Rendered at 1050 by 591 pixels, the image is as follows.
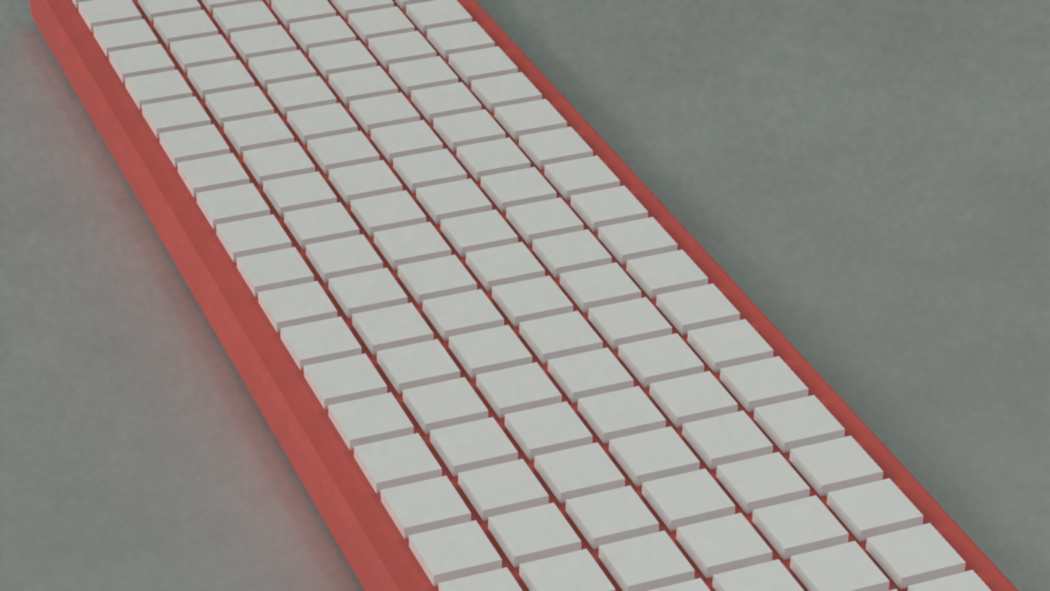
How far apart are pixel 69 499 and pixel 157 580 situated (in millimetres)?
40

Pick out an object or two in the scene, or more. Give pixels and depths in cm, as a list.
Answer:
- keyboard (484, 313): 69.0 cm

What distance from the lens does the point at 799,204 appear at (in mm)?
776

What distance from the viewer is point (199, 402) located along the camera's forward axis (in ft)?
2.25

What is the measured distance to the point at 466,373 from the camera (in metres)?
0.67

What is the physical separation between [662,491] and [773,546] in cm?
3.0

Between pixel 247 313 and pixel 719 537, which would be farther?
pixel 247 313

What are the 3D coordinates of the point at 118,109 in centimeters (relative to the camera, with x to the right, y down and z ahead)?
(-11.8, -5.4, 79.3)

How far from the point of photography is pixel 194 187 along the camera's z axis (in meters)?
0.75

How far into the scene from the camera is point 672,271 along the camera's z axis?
709mm

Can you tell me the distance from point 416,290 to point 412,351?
1.16 inches

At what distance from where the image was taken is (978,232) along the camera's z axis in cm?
76.3

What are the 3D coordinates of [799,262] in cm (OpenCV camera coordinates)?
(7.6, -0.9, 74.8)

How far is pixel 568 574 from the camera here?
23.44 inches

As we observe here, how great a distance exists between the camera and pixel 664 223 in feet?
2.42

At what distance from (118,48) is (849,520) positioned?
0.31 metres

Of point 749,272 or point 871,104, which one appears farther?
point 871,104

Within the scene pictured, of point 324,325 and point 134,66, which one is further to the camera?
point 134,66
